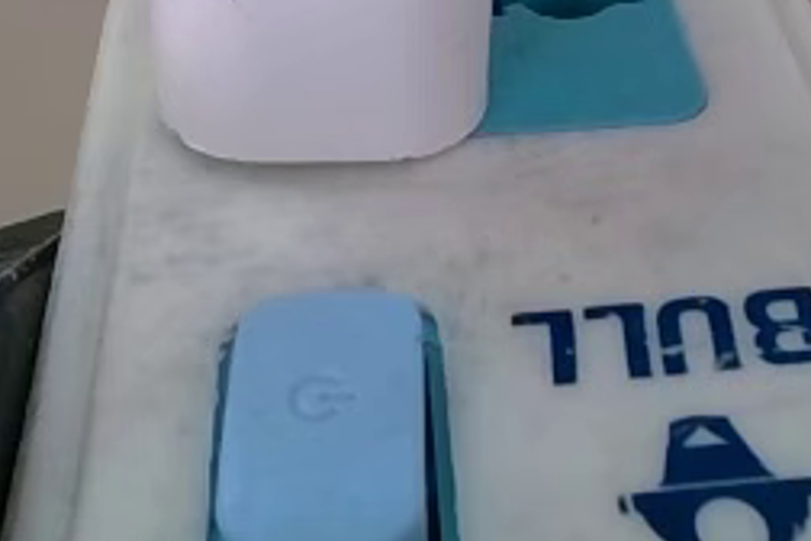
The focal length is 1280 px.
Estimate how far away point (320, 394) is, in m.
0.069
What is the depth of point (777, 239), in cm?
8.0
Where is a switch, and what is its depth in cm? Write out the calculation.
Location: (320, 439)
Edge pixels: (217, 447), (426, 447)
Apparent size = 426 - 217 = 209 px
Real size ≈ 1.1 cm
Distance = focal length × real size / apparent size = 1280 × 1.1 / 209 = 6.7 cm
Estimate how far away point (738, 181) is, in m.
0.084
